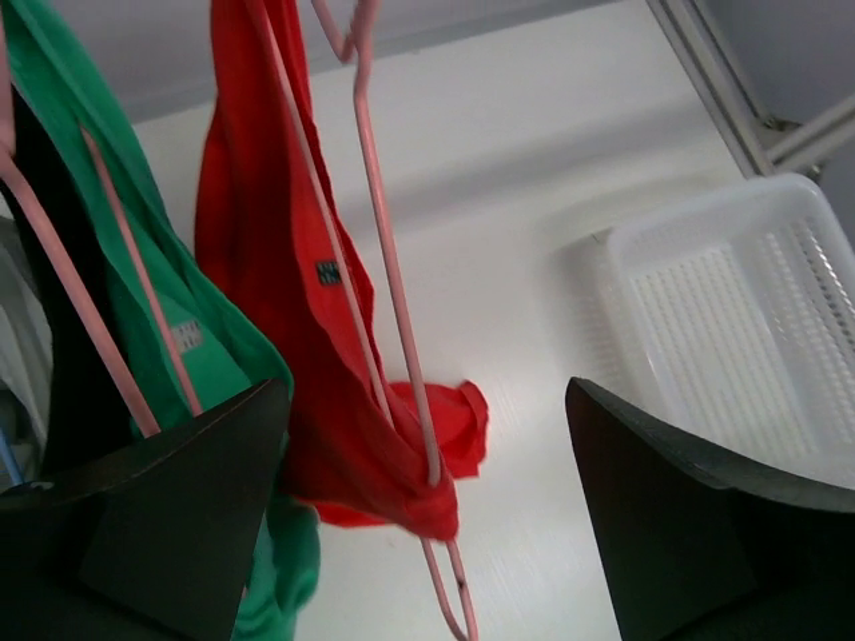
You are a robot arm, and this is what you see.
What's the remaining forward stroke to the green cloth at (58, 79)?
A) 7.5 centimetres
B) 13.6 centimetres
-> B
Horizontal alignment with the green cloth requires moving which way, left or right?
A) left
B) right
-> A
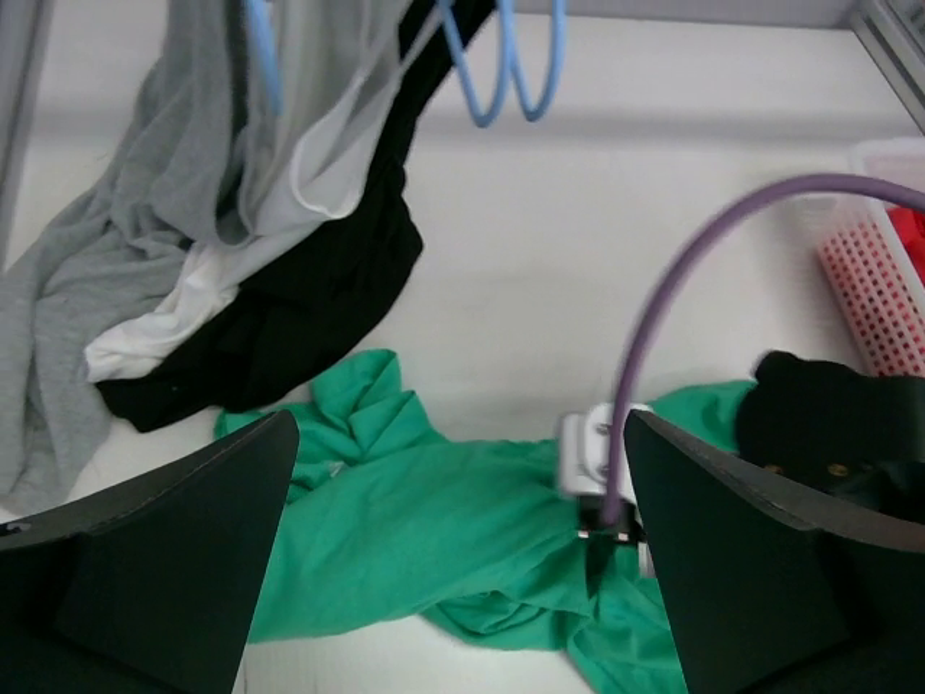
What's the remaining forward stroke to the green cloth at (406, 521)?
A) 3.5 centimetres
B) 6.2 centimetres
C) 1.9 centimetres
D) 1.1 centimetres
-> B
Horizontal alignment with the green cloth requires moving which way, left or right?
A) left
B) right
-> A
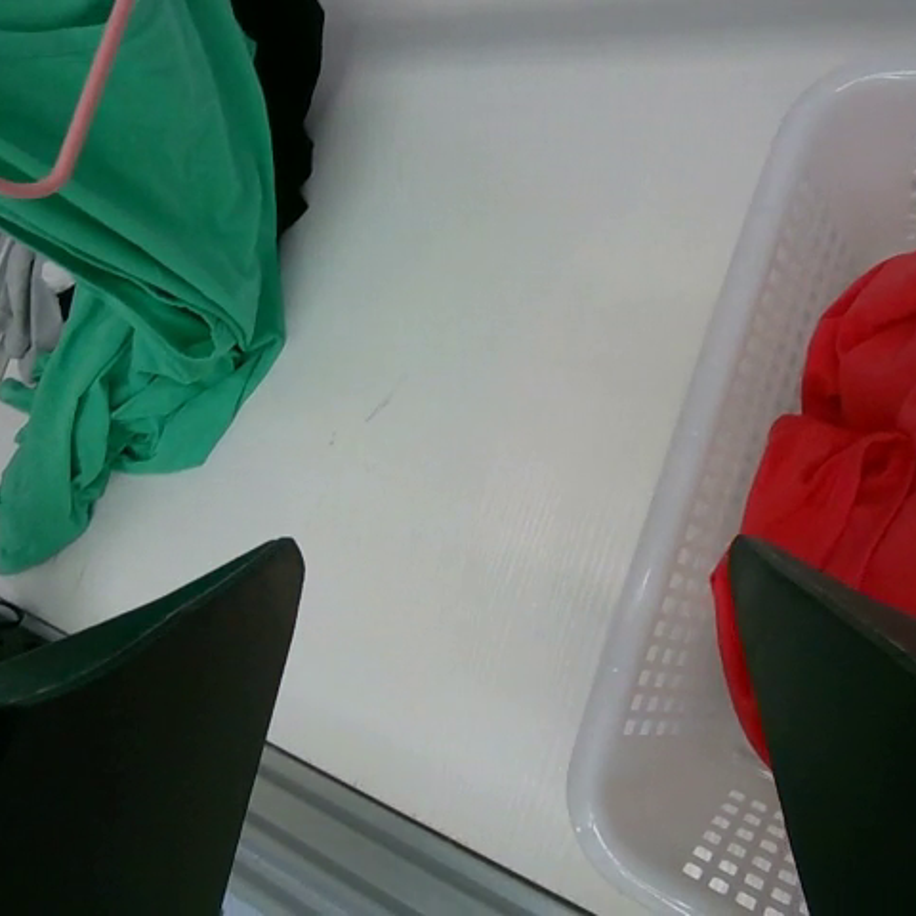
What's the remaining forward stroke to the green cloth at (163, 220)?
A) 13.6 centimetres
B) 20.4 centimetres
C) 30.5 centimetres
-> C
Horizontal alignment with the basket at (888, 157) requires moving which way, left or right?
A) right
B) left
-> A
